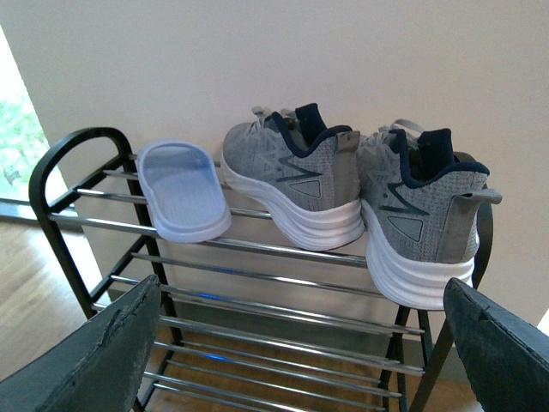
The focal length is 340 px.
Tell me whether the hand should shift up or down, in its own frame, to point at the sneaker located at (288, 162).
down
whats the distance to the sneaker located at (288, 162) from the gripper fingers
23 cm
